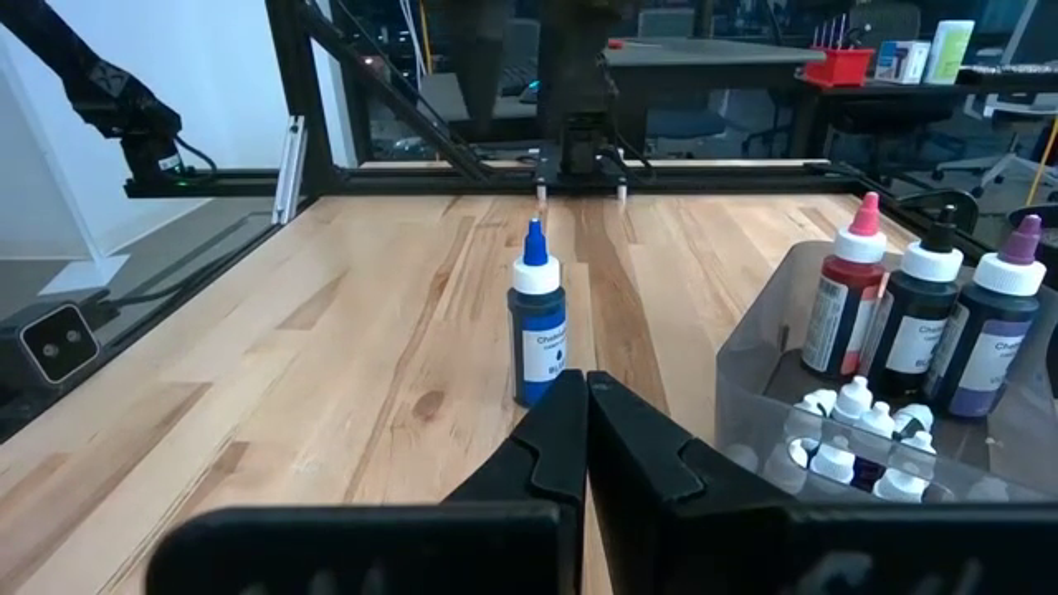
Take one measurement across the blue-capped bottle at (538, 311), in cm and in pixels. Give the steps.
Real size ≈ 3.2 cm
Edge pixels: (510, 313), (564, 310)
Size in the image = sqrt((564 - 510)^2 + (313 - 310)^2) = 54 px
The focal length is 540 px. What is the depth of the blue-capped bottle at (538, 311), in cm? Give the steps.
Depth = focal length * real size / size in the image = 540 * 3.2 / 54 = 32.0 cm
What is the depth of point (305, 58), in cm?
67.1
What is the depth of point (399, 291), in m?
0.49
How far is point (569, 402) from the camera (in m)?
0.09
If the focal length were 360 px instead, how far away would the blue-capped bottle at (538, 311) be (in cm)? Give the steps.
Depth = focal length * real size / size in the image = 360 * 3.2 / 54 = 21.3 cm
